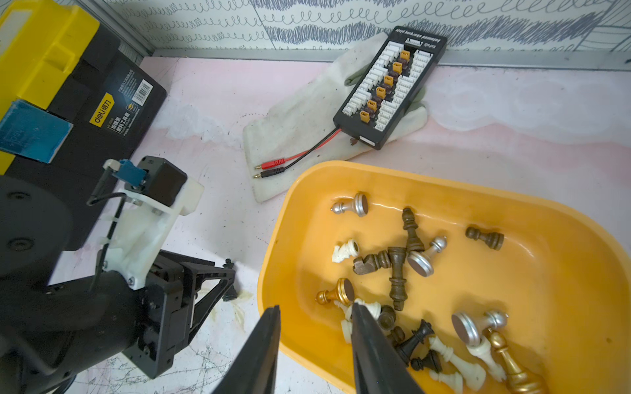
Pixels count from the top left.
Operator: How far to go forward till I'm level with the white pawn located at (x=474, y=374)? Round it. Reply in plain English.
Robot: Still 4 cm.
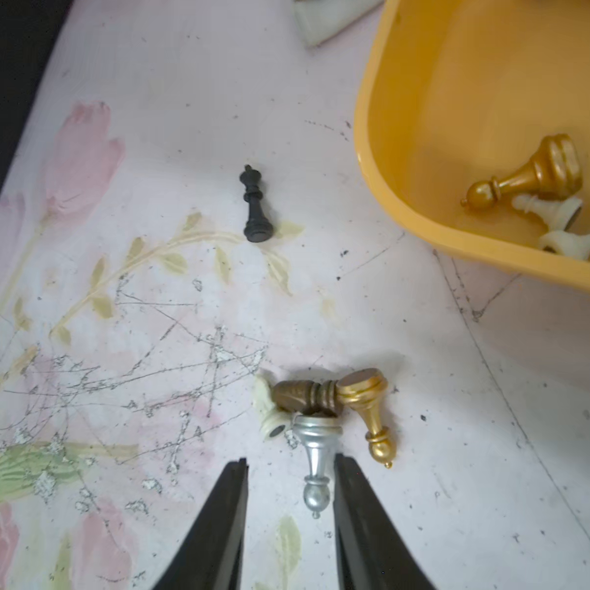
Operator: How far to go forward till I'm level with the white pawn located at (x=576, y=247)? Round it. Reply in plain English.
Robot: Still 6 cm.
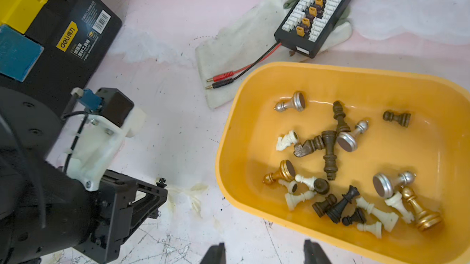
Operator: How far to go forward till I'm level with the white pawn located at (x=388, y=218)? Round it. Reply in plain English.
Robot: Still 11 cm.
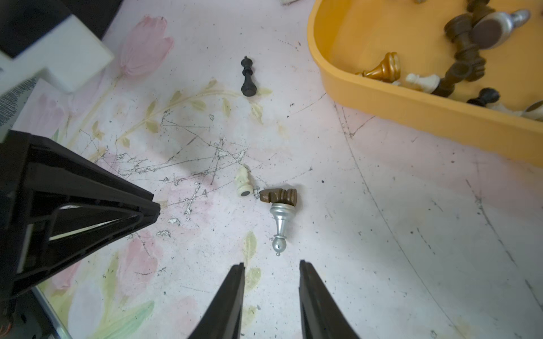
Operator: How far to go forward till I'm level with the white pawn located at (x=428, y=82)? Round it. Reply in plain English.
Robot: Still 12 cm.
